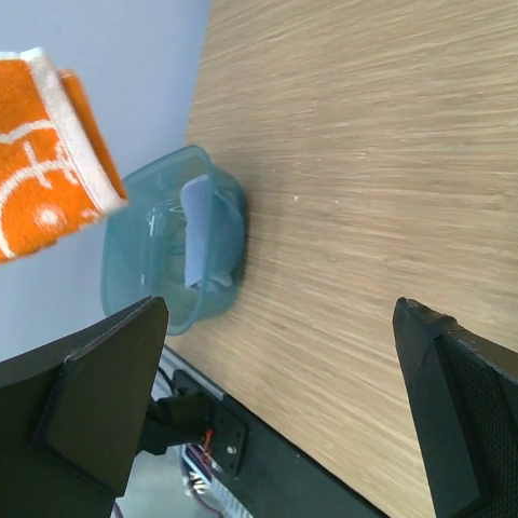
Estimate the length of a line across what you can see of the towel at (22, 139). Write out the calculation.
Actual size ~ 13.2 cm
Edges: (8, 53), (40, 248)
Size in the image = sqrt((40 - 8)**2 + (248 - 53)**2) = 198 px
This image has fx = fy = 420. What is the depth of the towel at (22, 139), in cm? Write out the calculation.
Depth = focal length * actual size / size in the image = 420 * 13.2 / 198 = 28.0 cm
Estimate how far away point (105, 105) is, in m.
0.714
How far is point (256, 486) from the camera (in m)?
0.488
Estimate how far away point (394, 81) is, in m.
0.411
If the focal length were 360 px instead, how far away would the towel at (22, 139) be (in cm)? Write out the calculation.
Depth = focal length * actual size / size in the image = 360 * 13.2 / 198 = 24.0 cm
